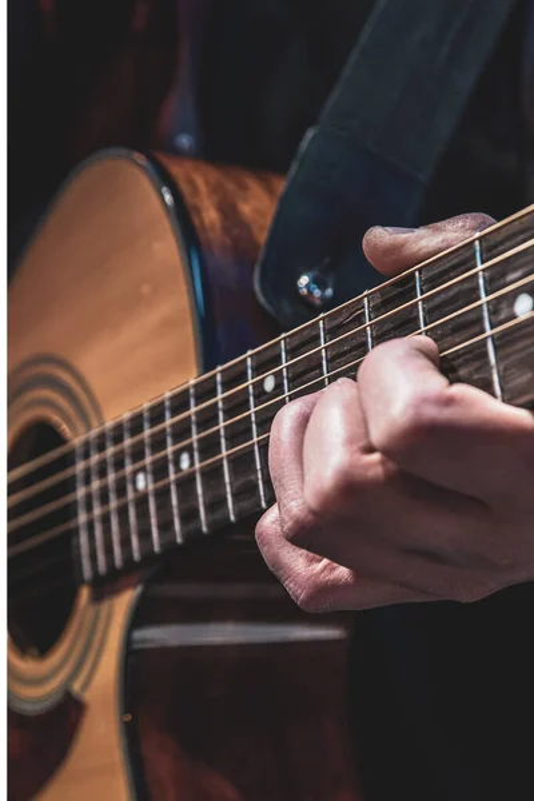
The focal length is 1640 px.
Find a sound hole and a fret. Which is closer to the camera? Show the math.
Sound hole: at (40, 554), depth ≈ 70.2 cm
Fret: at (487, 322), depth ≈ 43.8 cm
Depths: 43.8 < 70.2
Answer: fret
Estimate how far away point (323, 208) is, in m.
0.60
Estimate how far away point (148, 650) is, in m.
0.62
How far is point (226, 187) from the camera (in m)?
0.66
